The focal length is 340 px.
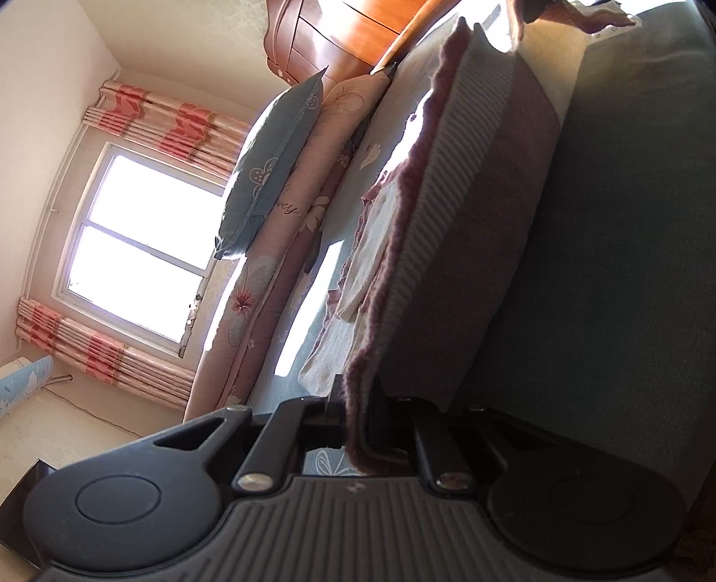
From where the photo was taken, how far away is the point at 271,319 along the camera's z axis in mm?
1079

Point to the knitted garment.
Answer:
(477,214)

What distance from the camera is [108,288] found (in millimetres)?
2377

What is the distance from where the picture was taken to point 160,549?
3.6cm

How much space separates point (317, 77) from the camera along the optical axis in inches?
37.61

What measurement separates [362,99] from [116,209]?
8.020 ft

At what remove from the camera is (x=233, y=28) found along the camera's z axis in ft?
4.425

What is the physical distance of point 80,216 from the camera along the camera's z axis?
7.070 feet

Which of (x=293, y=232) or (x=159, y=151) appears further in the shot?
(x=159, y=151)

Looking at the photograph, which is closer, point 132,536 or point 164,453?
point 132,536

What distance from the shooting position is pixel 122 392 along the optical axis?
2248mm

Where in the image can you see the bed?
[632, 251]

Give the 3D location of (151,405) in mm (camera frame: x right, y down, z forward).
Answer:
(-1721, 944, 2334)

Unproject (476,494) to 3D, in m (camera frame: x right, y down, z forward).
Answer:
(0.025, 0.042, 0.058)

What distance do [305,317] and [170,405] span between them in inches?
91.82

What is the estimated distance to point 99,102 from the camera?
192.0 cm

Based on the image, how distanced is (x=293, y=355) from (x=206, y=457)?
648mm

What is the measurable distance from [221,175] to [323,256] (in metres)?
1.902

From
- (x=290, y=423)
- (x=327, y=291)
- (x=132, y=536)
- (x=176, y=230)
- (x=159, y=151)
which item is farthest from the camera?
(x=176, y=230)
